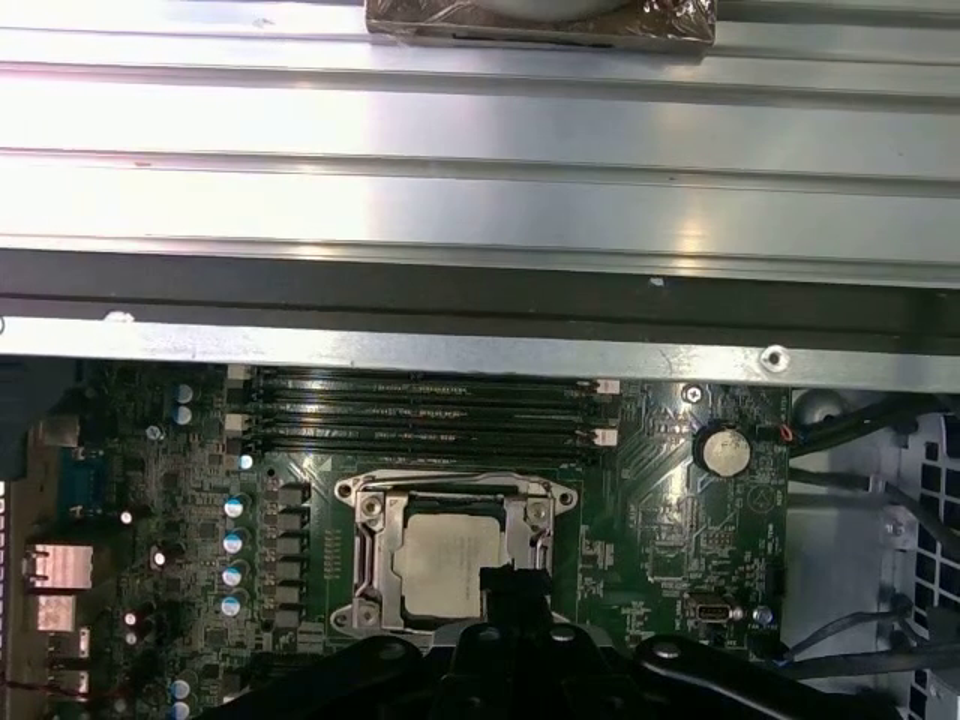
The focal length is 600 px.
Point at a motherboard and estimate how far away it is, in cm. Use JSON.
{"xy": [255, 518], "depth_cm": 25.6}
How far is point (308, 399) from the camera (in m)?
0.255
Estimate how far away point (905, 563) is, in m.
0.271
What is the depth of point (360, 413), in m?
0.255
